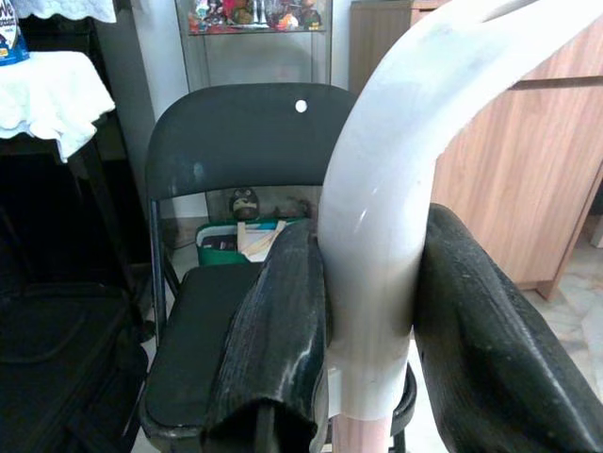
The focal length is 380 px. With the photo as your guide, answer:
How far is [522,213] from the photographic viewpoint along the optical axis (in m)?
1.052

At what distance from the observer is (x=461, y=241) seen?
0.075m

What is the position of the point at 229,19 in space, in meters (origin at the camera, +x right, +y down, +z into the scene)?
(-0.189, -0.520, 0.976)

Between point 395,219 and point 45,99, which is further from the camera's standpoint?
point 45,99

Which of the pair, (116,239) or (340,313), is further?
(116,239)

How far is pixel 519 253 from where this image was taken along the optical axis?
3.699ft

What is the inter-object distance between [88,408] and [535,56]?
93.2 centimetres

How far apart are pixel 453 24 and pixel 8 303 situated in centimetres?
116.6

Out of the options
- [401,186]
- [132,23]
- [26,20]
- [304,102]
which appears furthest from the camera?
[132,23]

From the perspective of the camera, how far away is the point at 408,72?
6.3 cm

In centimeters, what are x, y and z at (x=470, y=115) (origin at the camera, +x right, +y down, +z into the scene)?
(2.8, -1.8, 6.4)

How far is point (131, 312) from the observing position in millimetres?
1004

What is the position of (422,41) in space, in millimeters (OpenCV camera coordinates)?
(20, -30, 63)

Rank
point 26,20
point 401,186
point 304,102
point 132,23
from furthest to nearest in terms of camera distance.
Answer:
point 132,23 > point 26,20 > point 304,102 > point 401,186

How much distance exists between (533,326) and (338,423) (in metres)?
0.071

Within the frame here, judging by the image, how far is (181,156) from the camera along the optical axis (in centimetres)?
65.6

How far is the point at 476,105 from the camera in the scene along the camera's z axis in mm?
63

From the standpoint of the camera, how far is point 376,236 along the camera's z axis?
6.9 centimetres

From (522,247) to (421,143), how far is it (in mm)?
1226

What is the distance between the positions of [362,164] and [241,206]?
1295mm

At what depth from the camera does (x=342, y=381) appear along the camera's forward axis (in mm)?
96

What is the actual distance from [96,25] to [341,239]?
3.554 feet

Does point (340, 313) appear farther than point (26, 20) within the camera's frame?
No
